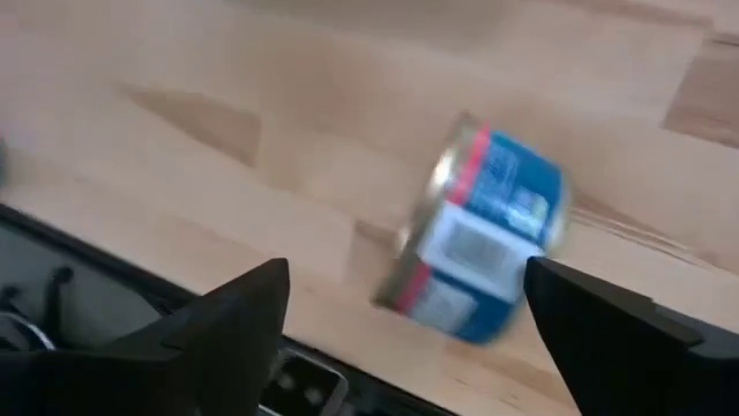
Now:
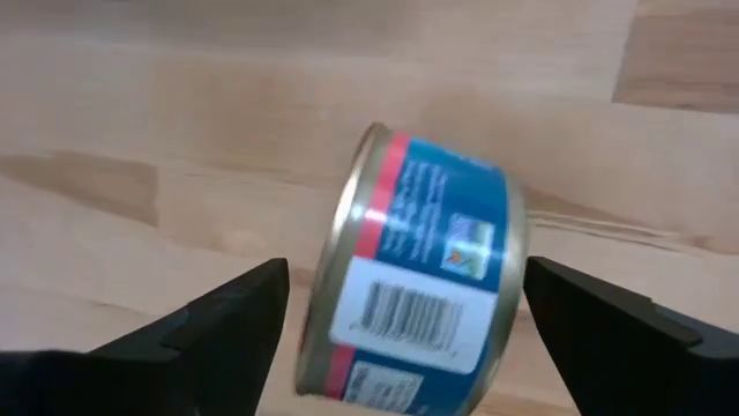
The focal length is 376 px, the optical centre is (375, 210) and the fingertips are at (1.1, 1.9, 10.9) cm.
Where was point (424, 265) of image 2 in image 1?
[497, 220]
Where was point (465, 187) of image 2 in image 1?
[532, 173]
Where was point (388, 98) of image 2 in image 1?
[470, 95]
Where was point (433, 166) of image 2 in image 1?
[510, 154]
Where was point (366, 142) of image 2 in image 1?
[459, 126]
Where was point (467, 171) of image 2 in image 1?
[534, 162]
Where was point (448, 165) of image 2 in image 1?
[521, 155]
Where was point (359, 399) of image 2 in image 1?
[426, 309]
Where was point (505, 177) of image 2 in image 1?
[560, 172]
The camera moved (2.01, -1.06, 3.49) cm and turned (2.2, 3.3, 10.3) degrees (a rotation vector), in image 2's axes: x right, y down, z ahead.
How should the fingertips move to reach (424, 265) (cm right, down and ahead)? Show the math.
In image 1: (497, 220)
Lens distortion: small
Corrected for the turn = (497, 220) rotated by (-2.2, -3.3, -10.3) degrees = (475, 214)
Shift in x = 475 − 424 = 51 px
Pixels from centre = 475 − 375 = 100 px
Depth = (focal length × move right − pixels from centre × move ahead) ÷ shift = (376 × 2.01 − 100 × 3.49) ÷ 51 = (755.76 − 349) ÷ 51 = 406.76 ÷ 51 = 8.0 cm
Right of the camera = (x − centre x) × depth ÷ focal length = (424 − 375) × 8.0 ÷ 376 = 1.0 cm
Down from the camera = (y − centre y) × depth ÷ focal length = (265 − 210) × 8.0 ÷ 376 = 1.2 cm
From the fingertips = (right, down, depth) − fingertips = (1.0, 1.2, 8.0) − (1.1, 1.9, 10.9) = (-0.1, -0.7, -2.9) cm
Between the fingers? maybe
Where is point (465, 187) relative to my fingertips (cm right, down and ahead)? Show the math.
In image 1: (532, 173)
Lens distortion: small
Corrected for the turn = (532, 173) rotated by (-2.2, -3.3, -10.3) degrees = (499, 163)
Shift in x = 499 − 465 = 34 px
Pixels from centre = 499 − 375 = 124 px
Depth = (focal length × move right − pixels from centre × move ahead) ÷ shift = (376 × 2.01 − 124 × 3.49) ÷ 34 = (755.76 − 432.76) ÷ 34 = 323 ÷ 34 = 9.5 cm
Right of the camera = (x − centre x) × depth ÷ focal length = (465 − 375) × 9.5 ÷ 376 = 2.3 cm
Down from the camera = (y − centre y) × depth ÷ focal length = (187 − 210) × 9.5 ÷ 376 = -0.6 cm
From the fingertips = (right, down, depth) − fingertips = (2.3, -0.6, 9.5) − (1.1, 1.9, 10.9) = (1.2, -2.5, -1.4) cm
Between the fingers? no
